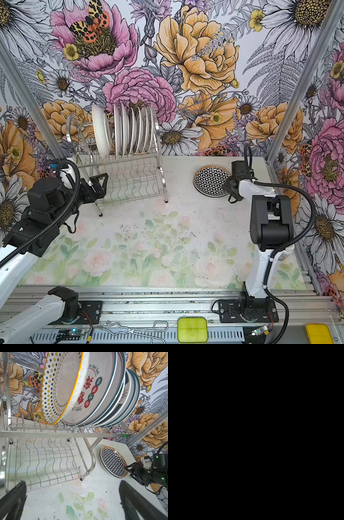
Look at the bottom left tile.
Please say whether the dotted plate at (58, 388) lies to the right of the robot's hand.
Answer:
No.
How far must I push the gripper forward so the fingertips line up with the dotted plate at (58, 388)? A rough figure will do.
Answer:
Approx. 8 inches.
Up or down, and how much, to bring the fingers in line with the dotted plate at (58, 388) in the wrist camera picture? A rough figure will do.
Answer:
Up: 3 inches.
